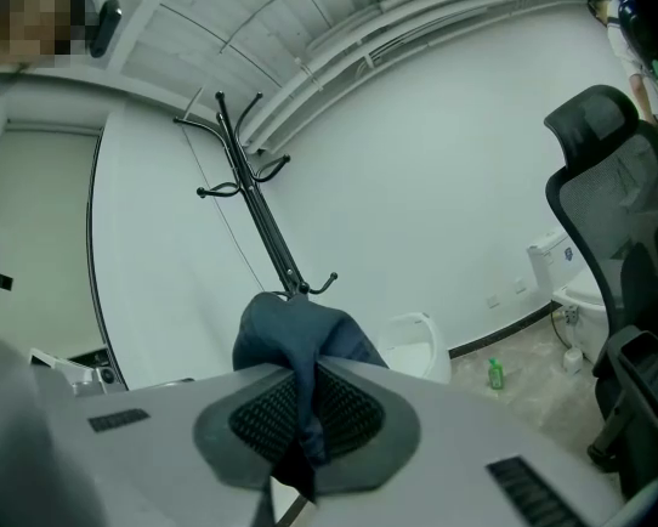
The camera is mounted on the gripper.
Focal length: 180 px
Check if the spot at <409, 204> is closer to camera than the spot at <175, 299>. Nope
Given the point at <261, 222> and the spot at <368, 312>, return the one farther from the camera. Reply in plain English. Between the point at <261, 222> and the spot at <368, 312>, the greater distance from the camera belongs to the spot at <368, 312>.
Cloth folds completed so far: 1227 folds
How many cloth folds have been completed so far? So far, 1227 folds have been completed.
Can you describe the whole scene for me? The view is of a room with white walls, an exposed ceiling with pipes, and a dark coat rack standing near the corner. A piece of dark blue fabric is at the gripper in front, with a black mesh office chair on the right. White toilet-like fixtures and a green bottle are by the wall behind.
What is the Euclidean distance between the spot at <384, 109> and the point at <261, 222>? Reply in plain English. The direct distance between the spot at <384, 109> and the point at <261, 222> works out to 5.5 feet.
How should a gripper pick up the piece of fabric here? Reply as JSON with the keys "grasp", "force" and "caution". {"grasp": "pinch a thick fold of the fabric between the jaws", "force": "gentle but firm enough that it does not slip", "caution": "lift slowly and keep loose ends from snagging"}
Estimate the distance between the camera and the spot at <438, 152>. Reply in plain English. The distance from the camera to the spot at <438, 152> is 4.0 feet.
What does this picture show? It shows a gripper with dark blue cloth at its jaws in a white-walled room with a coat rack and a mesh office chair.
